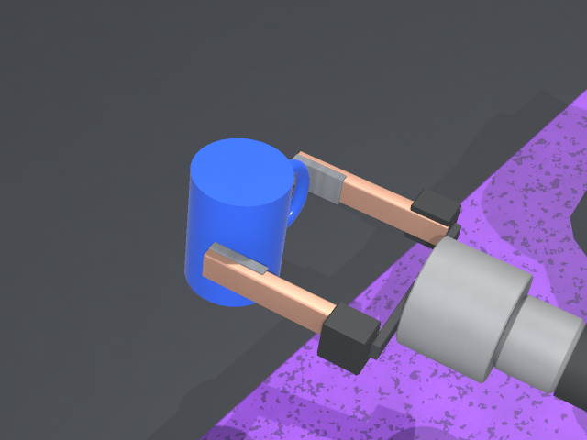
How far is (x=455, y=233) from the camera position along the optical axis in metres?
0.690

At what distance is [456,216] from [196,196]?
178 mm

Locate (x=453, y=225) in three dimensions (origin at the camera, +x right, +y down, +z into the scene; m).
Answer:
(0.107, 0.004, 0.695)

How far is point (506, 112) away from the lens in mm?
1828

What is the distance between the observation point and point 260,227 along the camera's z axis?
64.4 centimetres

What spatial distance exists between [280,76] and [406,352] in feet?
3.961

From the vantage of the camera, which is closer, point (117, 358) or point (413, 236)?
point (413, 236)

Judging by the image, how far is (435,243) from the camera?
70.0 cm

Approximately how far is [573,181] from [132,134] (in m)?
1.163

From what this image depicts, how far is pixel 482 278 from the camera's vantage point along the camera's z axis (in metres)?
0.618

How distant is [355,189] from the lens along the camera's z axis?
0.708 metres

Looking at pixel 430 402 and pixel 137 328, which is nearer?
pixel 430 402

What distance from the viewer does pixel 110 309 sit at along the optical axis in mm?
1686

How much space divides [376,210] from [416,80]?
4.034 ft

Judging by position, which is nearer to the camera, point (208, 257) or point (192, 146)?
point (208, 257)

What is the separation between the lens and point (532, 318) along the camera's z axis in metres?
0.616

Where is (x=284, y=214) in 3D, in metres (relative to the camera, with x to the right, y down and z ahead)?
(-0.005, -0.004, 0.656)
